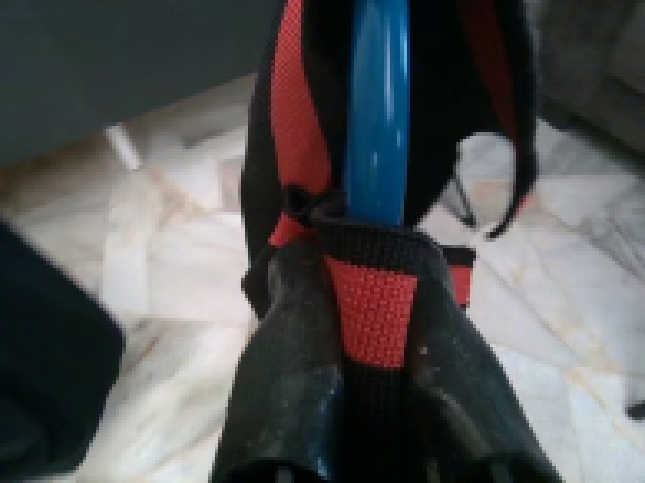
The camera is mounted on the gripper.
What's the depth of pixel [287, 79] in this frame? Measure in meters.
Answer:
0.086 metres
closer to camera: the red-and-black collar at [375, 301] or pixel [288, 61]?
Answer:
the red-and-black collar at [375, 301]
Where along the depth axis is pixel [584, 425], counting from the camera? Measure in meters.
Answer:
0.702 metres
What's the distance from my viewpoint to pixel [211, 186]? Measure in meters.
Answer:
1.070 metres
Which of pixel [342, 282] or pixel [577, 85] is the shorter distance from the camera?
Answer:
pixel [342, 282]
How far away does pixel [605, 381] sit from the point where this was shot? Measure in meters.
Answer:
0.743 metres
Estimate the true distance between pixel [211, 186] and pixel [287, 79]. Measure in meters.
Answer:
1.032 metres
